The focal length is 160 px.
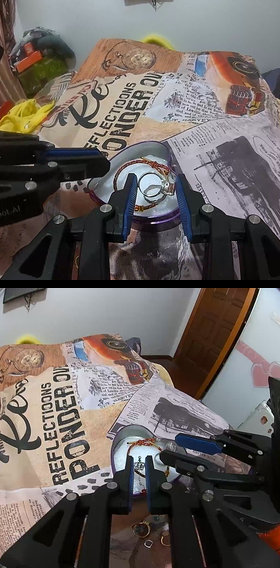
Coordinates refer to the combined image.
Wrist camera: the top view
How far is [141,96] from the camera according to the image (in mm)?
317

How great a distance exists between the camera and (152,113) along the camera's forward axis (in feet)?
0.90

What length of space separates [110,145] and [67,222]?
0.612 feet

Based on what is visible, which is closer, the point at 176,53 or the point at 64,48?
the point at 176,53

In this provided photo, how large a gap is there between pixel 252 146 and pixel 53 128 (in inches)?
13.64

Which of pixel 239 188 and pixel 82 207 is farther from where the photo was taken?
pixel 82 207

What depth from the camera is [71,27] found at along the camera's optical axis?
47.66 inches

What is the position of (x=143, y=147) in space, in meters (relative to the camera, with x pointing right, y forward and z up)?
(0.004, 0.192, -0.009)

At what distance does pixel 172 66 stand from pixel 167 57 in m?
0.11

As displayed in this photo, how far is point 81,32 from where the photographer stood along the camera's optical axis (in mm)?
1250

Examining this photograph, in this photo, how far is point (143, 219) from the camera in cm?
12.2

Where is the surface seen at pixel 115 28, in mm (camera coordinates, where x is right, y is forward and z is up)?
(-247, 1171, 1027)

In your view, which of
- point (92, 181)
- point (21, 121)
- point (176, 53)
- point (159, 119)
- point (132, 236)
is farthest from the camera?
point (176, 53)

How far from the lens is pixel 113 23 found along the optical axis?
113.8cm

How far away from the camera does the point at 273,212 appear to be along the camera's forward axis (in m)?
0.11

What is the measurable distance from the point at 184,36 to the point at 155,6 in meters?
0.37

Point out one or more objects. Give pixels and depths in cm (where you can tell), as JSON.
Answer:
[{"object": "purple heart-shaped tin", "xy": [156, 220], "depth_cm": 12.1}, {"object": "red-and-gold cord bracelet", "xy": [121, 170]}, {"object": "green bag", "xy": [40, 73], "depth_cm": 122.4}, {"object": "stone", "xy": [171, 188]}]

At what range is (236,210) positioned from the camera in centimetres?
12.8
